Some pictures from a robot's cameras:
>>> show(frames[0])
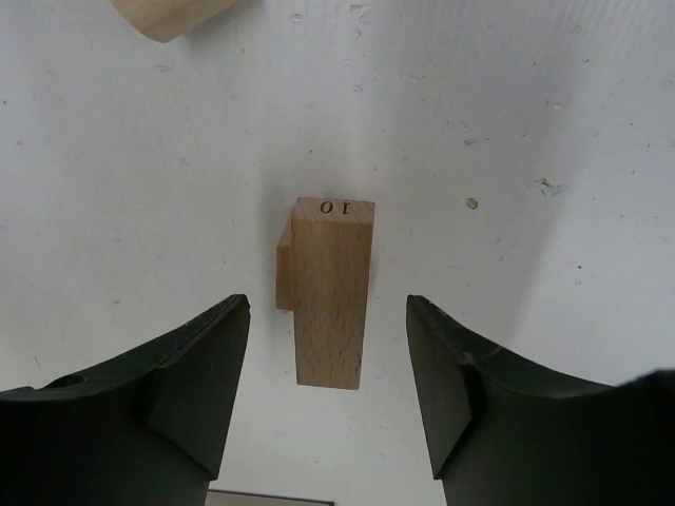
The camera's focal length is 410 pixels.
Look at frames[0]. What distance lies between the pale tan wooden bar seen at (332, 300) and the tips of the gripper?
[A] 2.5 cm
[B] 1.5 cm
B
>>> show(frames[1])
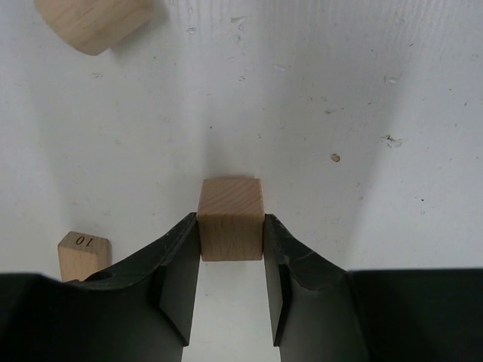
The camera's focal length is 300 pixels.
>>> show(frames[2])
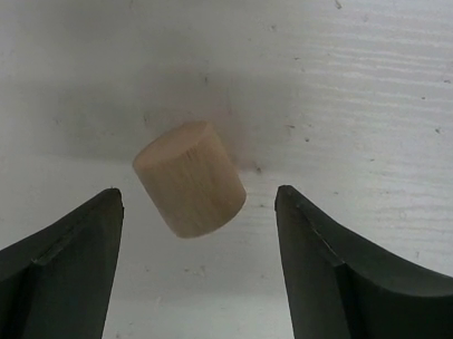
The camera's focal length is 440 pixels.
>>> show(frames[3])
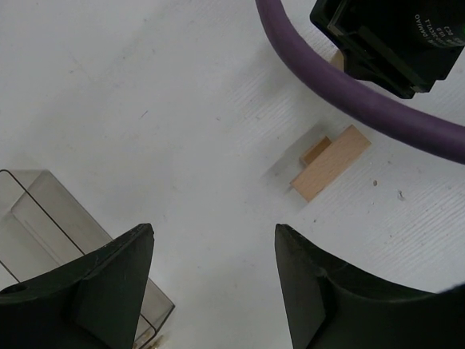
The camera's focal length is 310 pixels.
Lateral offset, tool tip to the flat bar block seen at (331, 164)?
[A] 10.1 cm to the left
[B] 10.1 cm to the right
B
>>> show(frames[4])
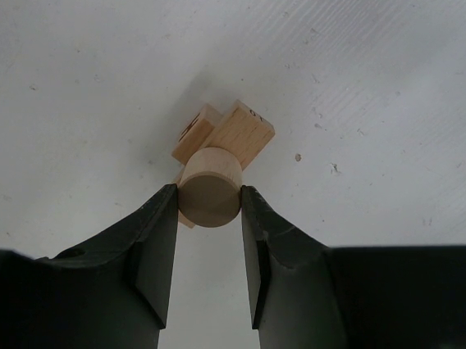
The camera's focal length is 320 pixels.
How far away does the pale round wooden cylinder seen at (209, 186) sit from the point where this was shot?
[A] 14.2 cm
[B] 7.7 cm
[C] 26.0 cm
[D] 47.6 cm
A
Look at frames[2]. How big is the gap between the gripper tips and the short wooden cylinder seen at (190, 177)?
0.9 cm.
